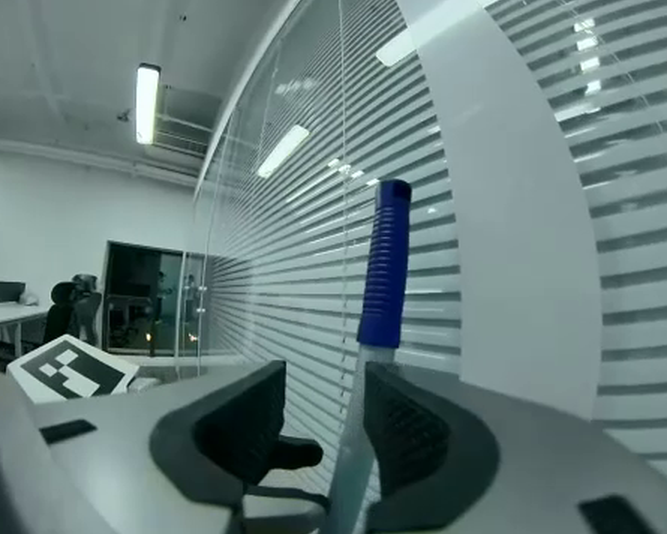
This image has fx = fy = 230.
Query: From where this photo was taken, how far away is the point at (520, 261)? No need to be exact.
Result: about 13 centimeters
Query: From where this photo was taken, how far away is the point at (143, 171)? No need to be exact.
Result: about 273 centimeters
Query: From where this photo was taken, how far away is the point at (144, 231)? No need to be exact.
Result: about 300 centimeters
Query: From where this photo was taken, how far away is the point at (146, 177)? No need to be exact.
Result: about 294 centimeters
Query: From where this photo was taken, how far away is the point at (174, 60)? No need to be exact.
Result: about 176 centimeters
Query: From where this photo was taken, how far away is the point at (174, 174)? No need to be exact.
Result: about 303 centimeters
